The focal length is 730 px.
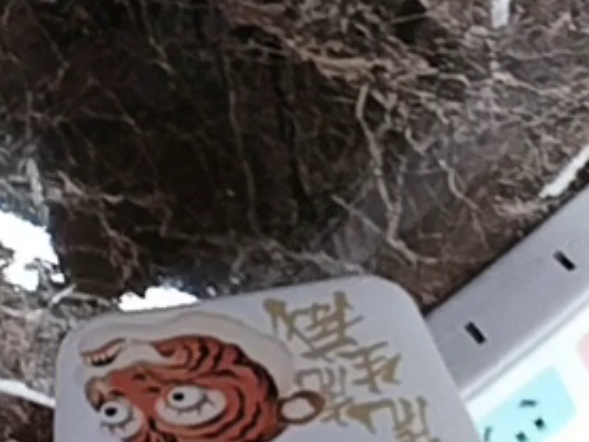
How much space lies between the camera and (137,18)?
12.3 centimetres

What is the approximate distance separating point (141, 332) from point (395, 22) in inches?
3.11

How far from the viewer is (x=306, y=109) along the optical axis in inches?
5.74

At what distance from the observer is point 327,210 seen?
16.2 centimetres

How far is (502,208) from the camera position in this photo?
183 millimetres

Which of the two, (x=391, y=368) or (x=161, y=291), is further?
(x=161, y=291)

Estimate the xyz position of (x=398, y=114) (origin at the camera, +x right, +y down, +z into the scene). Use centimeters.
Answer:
(2.2, -2.3, 15.5)

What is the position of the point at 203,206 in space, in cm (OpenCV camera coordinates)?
(-1.9, -0.3, 15.0)

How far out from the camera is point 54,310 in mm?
151

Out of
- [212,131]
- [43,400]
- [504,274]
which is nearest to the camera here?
[212,131]

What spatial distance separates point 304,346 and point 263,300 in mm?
12

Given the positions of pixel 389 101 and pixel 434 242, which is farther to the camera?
pixel 434 242

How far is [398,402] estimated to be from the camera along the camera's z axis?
0.094 m

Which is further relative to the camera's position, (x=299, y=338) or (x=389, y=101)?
(x=389, y=101)

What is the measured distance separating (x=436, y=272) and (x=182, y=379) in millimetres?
102

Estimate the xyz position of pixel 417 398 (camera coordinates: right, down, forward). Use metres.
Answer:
(0.016, 0.024, 0.095)

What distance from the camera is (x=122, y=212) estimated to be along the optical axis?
0.144 metres

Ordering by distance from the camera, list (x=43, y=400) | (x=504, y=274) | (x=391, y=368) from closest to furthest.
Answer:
1. (x=391, y=368)
2. (x=43, y=400)
3. (x=504, y=274)

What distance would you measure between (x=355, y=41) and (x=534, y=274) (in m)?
0.080

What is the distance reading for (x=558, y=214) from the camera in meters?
0.188

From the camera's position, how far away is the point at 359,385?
0.097 m

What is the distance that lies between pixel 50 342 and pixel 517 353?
0.358 ft
